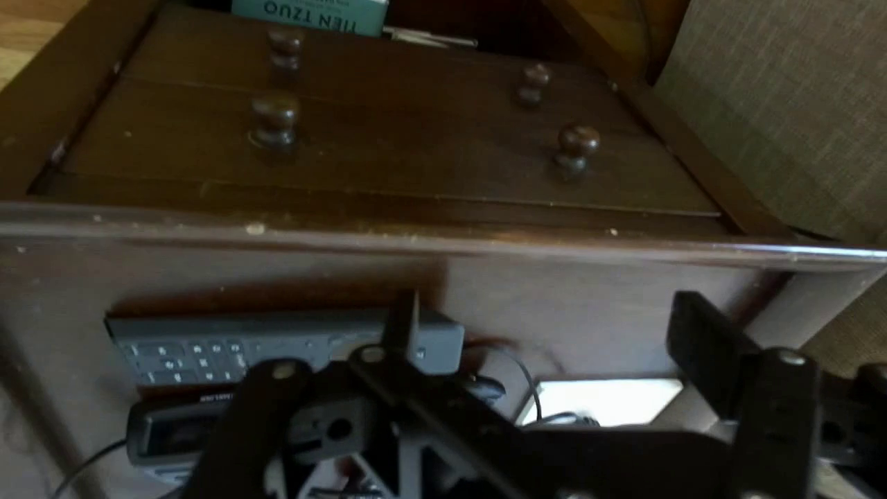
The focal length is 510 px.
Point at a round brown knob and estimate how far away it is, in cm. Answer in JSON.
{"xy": [275, 106], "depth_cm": 27.3}
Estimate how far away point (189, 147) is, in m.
0.27
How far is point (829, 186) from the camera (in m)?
0.58
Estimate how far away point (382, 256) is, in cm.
26.0
